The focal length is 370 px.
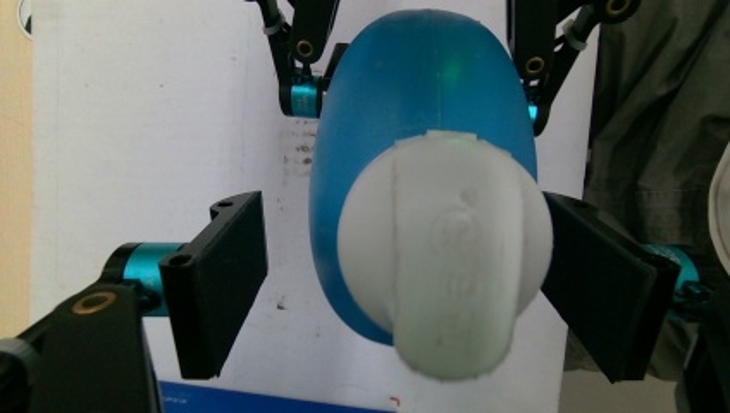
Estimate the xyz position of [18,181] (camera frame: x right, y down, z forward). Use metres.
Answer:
(-0.340, -0.024, 0.364)

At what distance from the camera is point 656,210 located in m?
0.336

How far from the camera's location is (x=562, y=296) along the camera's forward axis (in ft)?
0.299

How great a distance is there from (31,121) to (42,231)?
107 mm

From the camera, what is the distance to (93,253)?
0.351 metres

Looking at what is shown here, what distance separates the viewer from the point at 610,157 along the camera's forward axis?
0.383 meters

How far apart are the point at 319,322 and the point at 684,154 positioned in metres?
0.362

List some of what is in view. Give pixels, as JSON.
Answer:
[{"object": "cap", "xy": [443, 262]}]

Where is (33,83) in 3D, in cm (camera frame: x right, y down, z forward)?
(-31.0, -11.5, 34.8)

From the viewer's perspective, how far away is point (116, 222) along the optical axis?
349 millimetres

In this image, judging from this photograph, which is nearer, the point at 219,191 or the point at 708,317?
the point at 708,317

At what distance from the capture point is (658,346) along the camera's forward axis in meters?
0.338

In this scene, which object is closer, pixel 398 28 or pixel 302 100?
pixel 398 28

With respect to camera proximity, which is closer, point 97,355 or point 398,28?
point 97,355

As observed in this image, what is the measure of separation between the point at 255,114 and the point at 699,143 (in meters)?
0.394

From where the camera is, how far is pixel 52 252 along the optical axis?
1.160 feet

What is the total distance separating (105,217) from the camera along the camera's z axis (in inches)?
13.75

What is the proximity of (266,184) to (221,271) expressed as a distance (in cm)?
26.7
